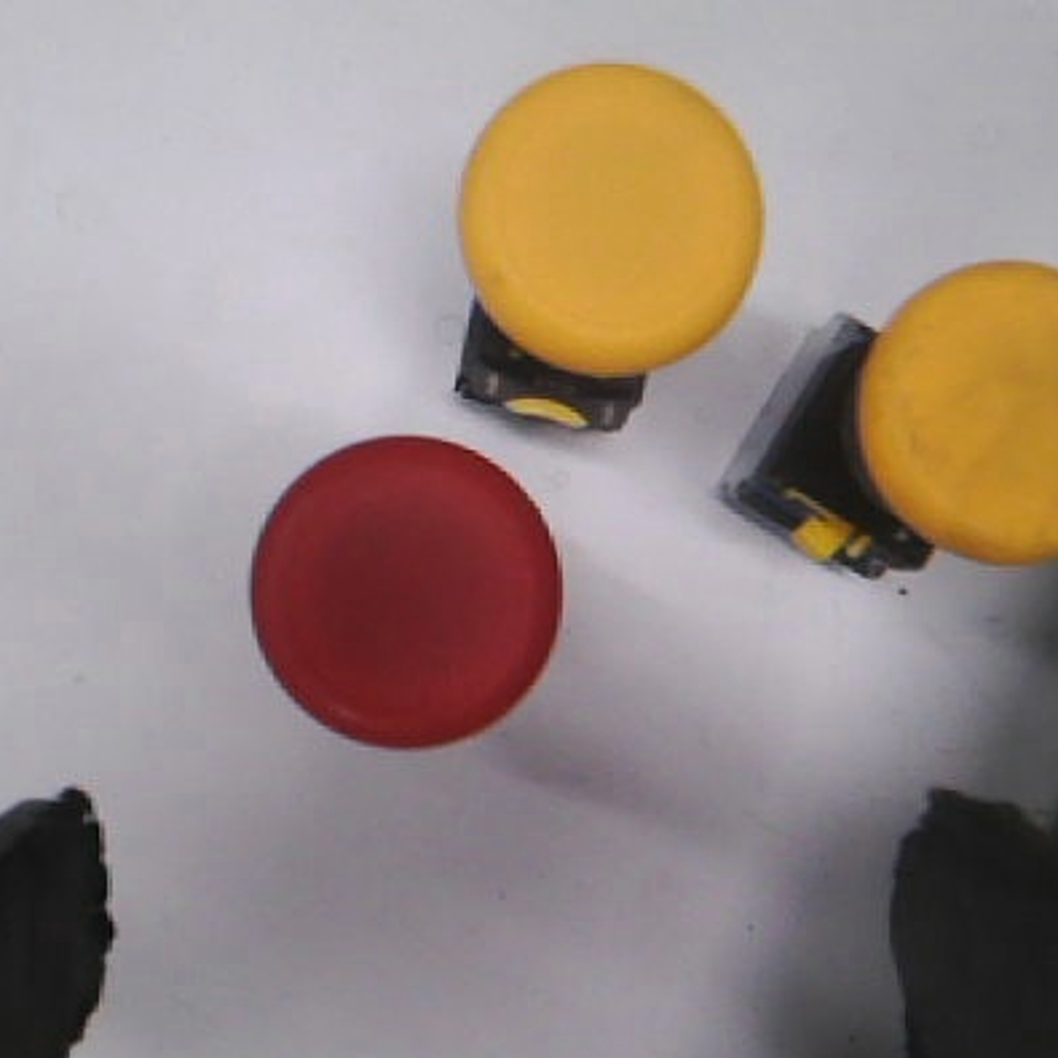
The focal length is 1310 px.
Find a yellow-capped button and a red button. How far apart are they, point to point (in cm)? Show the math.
Yellow-capped button: at (609, 202), depth ~ 16.3 cm
Red button: at (408, 563), depth ~ 16.1 cm
Gap in the image plane ~ 5.1 cm
Depth gap = 16.3 - 16.1 = 0.2 cm
Straight-line distance = sqrt(gap in the image plane**2 + depth gap**2) = sqrt(5.1**2 + 0.2**2) = 5.1 cm
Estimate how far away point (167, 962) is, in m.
0.23
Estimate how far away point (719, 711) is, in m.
0.24
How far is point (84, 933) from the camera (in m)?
0.11
